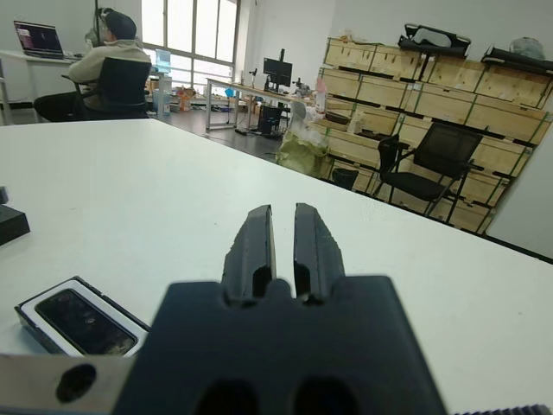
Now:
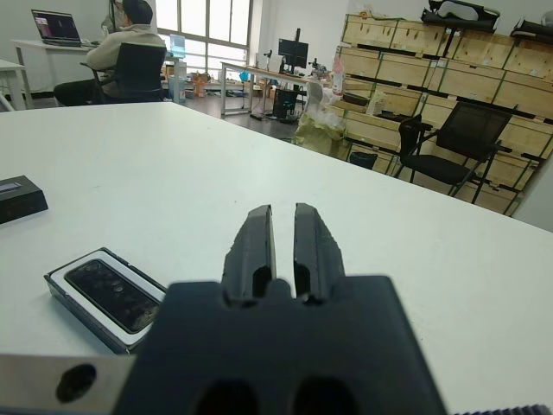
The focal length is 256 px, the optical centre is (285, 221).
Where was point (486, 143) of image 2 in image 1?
[459, 161]
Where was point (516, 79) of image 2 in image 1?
[486, 102]
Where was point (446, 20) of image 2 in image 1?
[421, 46]
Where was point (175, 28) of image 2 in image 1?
[161, 43]
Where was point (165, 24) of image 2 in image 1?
[151, 39]
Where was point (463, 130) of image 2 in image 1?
[438, 149]
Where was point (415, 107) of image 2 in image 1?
[393, 127]
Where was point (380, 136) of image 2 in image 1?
[361, 153]
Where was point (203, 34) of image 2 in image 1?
[189, 50]
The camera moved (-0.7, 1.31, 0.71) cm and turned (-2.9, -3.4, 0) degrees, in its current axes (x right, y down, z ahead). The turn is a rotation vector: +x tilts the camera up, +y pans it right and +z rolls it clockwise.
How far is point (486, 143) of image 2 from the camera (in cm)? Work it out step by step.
In image 1: (459, 161)
Lens distortion: small
Corrected for the turn = (459, 161) rotated by (2.9, 3.4, 0) degrees = (485, 144)
Disparity in x = 485 - 486 = -1 px, too small to triangulate
Estimated depth ≈ 202.3 cm
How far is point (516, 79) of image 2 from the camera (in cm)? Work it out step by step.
In image 1: (486, 102)
Lens distortion: too large to triangulate
Estimated depth ≈ 204.7 cm
